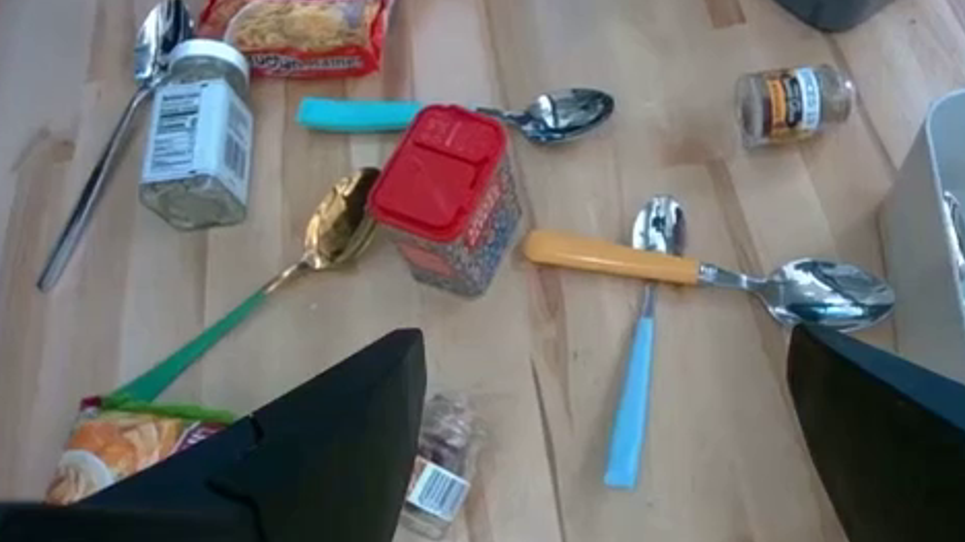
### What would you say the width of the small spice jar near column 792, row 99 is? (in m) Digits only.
0.038

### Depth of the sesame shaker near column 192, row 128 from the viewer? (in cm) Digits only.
37.4

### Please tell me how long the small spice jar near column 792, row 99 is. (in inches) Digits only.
2.5

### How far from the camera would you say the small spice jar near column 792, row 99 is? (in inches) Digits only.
14.4

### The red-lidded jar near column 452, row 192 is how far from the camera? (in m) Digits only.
0.303

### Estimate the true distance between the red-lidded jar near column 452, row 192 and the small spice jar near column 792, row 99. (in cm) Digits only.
19.4

